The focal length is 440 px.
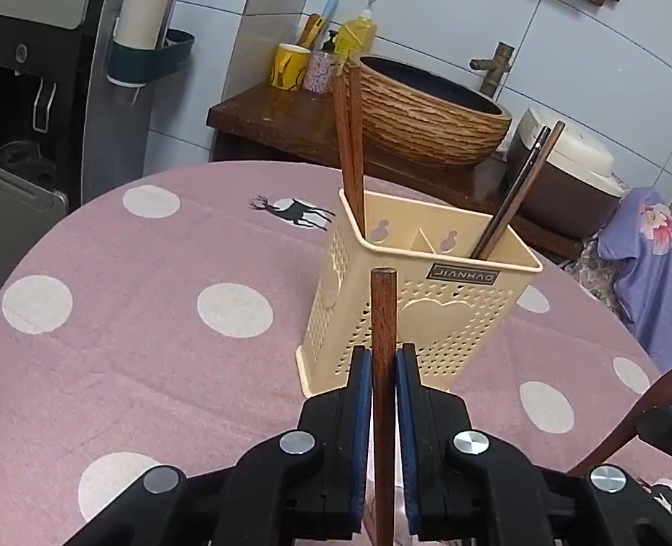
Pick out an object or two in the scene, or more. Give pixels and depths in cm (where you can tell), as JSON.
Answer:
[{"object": "cream perforated utensil holder", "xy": [420, 296], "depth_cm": 27.7}, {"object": "woven basin", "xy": [427, 116], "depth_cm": 74.4}, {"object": "pink polka-dot table", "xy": [132, 339], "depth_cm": 32.7}, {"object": "brown chopstick", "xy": [381, 454], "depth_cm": 12.1}, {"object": "water dispenser", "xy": [39, 80]}]

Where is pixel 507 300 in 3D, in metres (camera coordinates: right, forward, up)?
(0.122, 0.299, -0.021)

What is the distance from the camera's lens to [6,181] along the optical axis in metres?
0.688

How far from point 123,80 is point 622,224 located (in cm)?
97.2

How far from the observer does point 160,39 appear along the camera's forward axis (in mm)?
608

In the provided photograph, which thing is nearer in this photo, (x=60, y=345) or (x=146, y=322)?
(x=60, y=345)

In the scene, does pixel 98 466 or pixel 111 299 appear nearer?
pixel 98 466

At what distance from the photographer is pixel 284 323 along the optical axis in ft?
1.298

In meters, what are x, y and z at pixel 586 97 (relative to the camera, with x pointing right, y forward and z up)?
(0.692, 1.014, 0.488)

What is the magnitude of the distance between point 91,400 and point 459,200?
2.238ft

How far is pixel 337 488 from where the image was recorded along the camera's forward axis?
0.070 meters

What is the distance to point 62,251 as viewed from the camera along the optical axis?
0.372 meters

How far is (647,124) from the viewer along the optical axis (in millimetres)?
1004

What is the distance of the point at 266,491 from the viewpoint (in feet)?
0.214

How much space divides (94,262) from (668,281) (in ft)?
3.192

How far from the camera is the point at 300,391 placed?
0.340m

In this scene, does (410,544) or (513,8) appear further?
(513,8)

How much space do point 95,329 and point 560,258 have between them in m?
0.819
